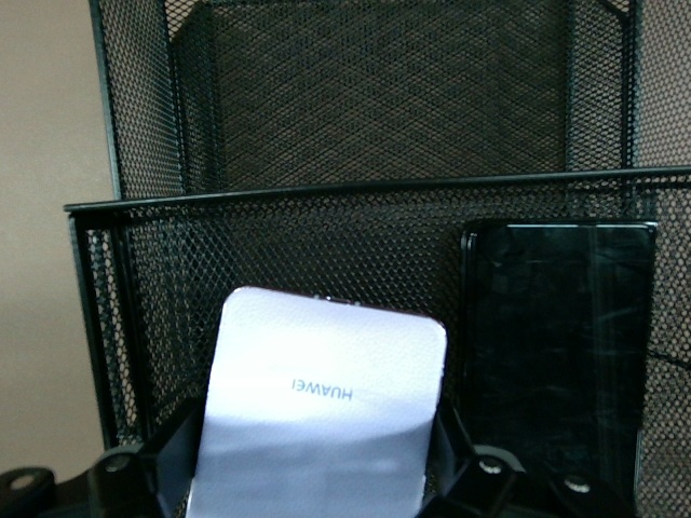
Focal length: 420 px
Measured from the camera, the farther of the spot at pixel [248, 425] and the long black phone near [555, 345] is the long black phone near [555, 345].
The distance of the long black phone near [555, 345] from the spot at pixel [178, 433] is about 0.136 meters.
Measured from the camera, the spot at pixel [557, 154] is 0.284 meters away.
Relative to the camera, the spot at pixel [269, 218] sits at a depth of 0.274 meters.
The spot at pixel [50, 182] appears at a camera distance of 0.281 meters.
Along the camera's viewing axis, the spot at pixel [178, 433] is 0.126 meters out.
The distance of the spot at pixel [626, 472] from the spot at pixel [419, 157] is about 0.204 meters.
